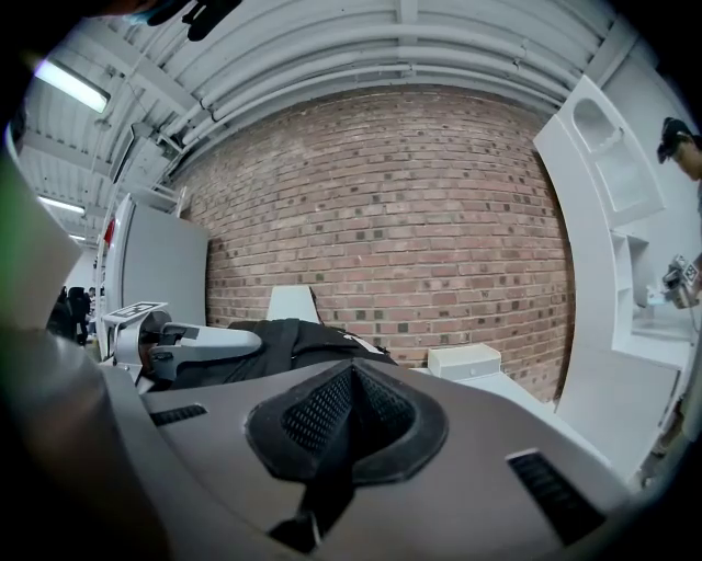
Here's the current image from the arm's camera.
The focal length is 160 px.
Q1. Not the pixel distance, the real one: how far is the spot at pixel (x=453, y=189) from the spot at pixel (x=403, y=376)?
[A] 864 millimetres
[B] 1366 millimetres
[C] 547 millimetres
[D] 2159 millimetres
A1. A

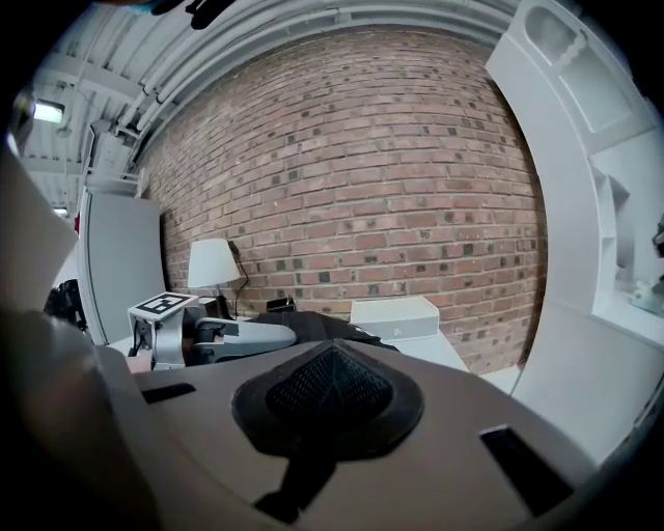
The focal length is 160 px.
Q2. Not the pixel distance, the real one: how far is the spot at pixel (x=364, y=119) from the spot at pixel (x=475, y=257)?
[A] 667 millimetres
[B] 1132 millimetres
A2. A

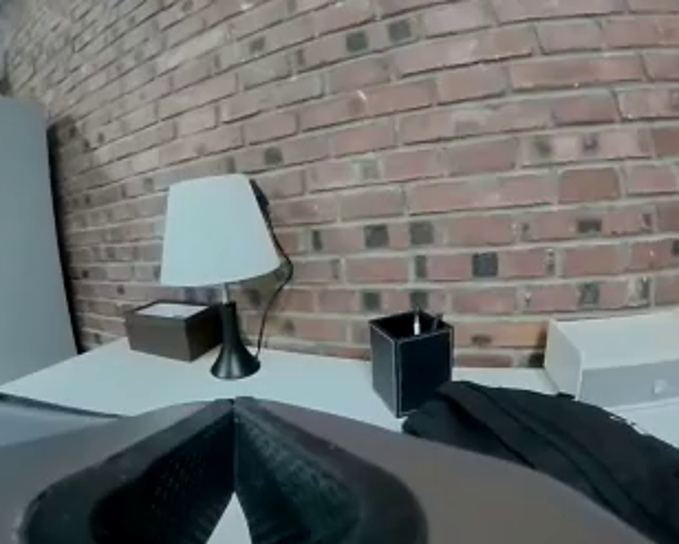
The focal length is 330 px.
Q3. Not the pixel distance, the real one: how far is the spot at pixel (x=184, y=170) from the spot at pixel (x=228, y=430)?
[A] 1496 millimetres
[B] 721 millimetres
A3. B

